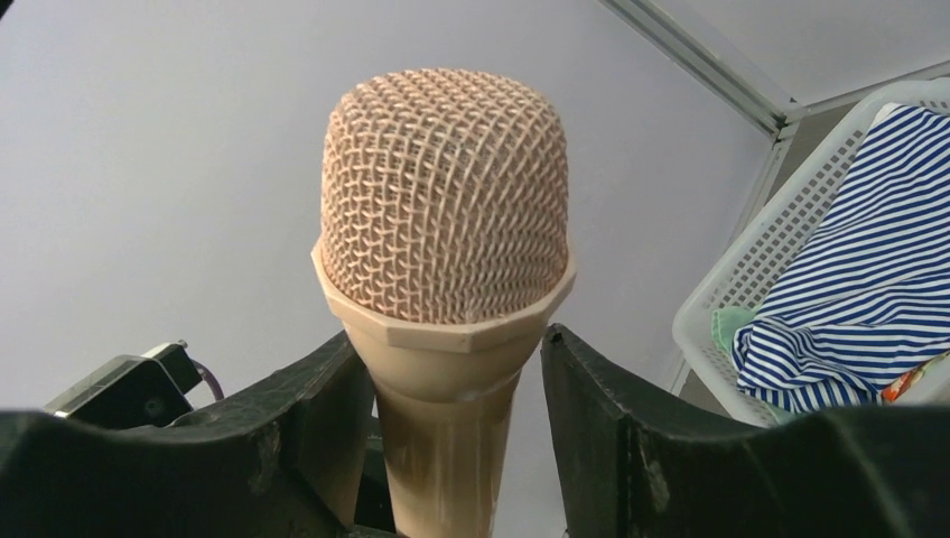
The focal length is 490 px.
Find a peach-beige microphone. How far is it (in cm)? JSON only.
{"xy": [444, 260], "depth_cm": 7.3}
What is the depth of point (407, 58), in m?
0.637
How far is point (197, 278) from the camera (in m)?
0.583
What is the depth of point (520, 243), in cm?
7.5
